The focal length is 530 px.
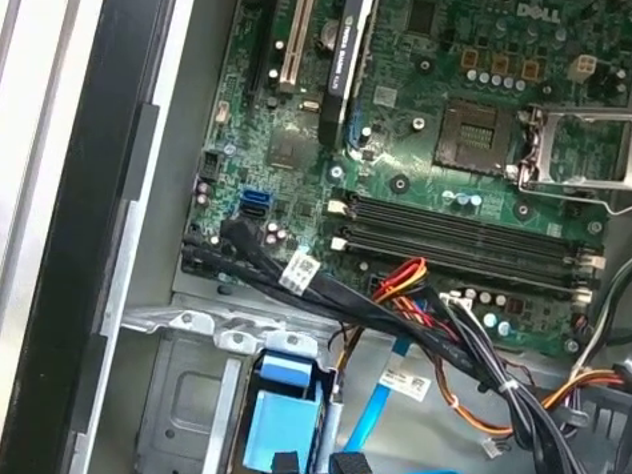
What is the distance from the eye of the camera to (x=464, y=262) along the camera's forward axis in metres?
0.31

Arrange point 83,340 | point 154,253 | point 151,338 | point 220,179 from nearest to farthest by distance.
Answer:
1. point 83,340
2. point 154,253
3. point 151,338
4. point 220,179

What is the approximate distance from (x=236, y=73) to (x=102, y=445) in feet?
0.74

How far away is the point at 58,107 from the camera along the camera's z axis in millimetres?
346

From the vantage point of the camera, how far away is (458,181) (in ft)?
1.08

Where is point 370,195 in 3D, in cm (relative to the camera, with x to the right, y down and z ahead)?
(3.2, -2.5, 32.5)

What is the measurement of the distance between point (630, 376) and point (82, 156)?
28.5cm

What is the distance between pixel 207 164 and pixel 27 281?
144 millimetres

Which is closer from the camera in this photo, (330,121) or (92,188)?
(92,188)

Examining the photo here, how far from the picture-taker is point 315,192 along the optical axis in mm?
325

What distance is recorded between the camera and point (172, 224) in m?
0.29

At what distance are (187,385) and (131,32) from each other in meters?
0.22

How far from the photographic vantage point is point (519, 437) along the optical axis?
25.2 cm

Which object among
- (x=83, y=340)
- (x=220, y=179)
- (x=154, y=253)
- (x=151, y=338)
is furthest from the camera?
(x=220, y=179)

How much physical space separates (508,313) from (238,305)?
0.530 feet

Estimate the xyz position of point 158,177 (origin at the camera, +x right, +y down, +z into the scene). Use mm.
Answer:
(-75, -28, 248)

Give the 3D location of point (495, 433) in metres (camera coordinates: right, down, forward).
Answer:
(0.103, 0.114, 0.304)

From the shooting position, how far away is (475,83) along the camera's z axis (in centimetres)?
33.5

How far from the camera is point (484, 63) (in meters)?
0.34

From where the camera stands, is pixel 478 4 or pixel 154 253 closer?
pixel 154 253

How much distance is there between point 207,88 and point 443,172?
0.15 m

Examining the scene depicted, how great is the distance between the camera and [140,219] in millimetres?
169

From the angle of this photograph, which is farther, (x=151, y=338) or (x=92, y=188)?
(x=151, y=338)
